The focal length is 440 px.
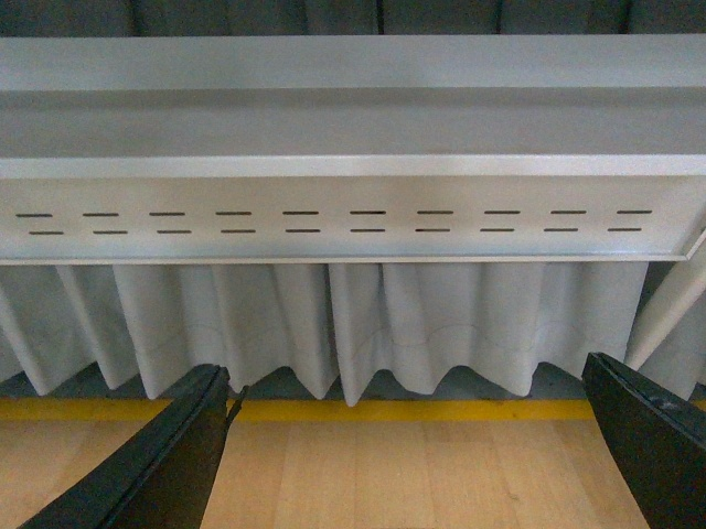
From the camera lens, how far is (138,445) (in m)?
0.072

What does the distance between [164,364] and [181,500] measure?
74.5cm

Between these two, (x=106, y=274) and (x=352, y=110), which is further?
(x=106, y=274)

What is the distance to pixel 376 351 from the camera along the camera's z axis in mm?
773

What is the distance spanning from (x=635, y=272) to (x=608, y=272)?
0.123ft

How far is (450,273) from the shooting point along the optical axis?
0.726m

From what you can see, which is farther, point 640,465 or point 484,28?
point 484,28

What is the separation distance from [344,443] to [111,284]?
19.15 inches

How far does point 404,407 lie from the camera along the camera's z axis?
839 mm

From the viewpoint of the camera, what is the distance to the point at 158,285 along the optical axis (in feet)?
2.316

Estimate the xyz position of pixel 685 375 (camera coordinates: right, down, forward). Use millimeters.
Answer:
(557, 177, 730)

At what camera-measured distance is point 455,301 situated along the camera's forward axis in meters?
0.737

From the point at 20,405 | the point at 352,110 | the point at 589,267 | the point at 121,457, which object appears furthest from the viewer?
the point at 20,405

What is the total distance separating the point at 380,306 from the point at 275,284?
0.179 metres

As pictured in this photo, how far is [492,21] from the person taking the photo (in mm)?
510

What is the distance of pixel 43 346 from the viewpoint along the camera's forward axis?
75.5cm

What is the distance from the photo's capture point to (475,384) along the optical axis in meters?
0.841

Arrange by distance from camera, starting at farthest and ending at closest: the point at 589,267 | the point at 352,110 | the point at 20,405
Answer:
the point at 20,405, the point at 589,267, the point at 352,110

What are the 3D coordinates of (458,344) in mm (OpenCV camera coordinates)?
(184, 132, 775)

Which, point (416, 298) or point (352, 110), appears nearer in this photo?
point (352, 110)

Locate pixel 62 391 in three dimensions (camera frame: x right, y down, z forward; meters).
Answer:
(-0.589, 0.247, 0.879)

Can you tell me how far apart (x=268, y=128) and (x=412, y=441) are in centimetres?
58.0

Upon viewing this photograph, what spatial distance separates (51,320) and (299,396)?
0.451 meters
